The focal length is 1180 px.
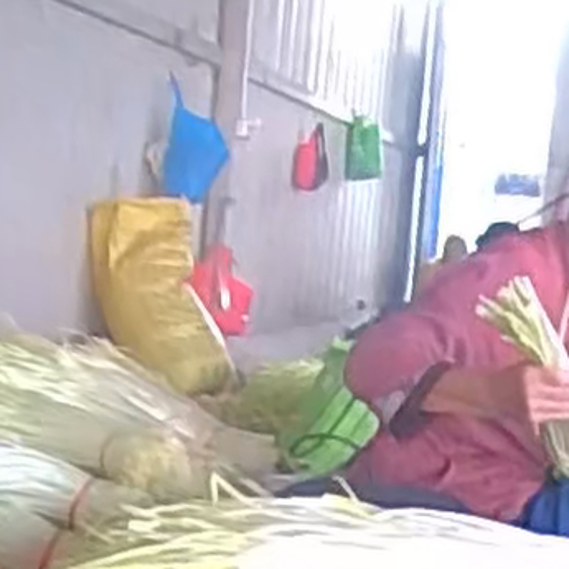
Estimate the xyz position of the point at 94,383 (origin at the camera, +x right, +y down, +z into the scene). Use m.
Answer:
(-0.303, 0.159, 1.872)

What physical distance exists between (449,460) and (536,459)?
0.381ft

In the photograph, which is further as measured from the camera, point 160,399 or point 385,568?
point 160,399

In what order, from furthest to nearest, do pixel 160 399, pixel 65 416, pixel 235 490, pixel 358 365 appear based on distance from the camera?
pixel 160 399
pixel 65 416
pixel 358 365
pixel 235 490

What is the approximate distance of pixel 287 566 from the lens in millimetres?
1204

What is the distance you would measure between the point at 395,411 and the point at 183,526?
1.341ft

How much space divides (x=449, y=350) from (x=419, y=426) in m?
0.166

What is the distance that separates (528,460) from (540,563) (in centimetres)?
38.3

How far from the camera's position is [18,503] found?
1543 millimetres

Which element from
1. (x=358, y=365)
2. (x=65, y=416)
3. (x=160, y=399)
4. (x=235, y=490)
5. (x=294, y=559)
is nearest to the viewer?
(x=294, y=559)

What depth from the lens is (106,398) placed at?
1.846 meters

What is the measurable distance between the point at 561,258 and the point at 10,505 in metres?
0.900

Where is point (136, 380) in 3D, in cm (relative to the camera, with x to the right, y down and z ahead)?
(-24.1, 15.6, 190.9)

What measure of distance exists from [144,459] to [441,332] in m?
0.433

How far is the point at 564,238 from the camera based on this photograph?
179.0cm

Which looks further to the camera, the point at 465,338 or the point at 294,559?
the point at 465,338

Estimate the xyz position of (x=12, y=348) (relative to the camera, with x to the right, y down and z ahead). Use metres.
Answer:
(-0.440, 0.105, 1.889)

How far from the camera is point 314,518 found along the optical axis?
49.17 inches

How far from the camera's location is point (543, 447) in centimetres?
159.5

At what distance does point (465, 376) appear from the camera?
1500 mm

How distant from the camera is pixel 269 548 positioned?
3.986 ft

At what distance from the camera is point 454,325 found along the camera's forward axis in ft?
5.011

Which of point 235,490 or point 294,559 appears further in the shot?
point 235,490
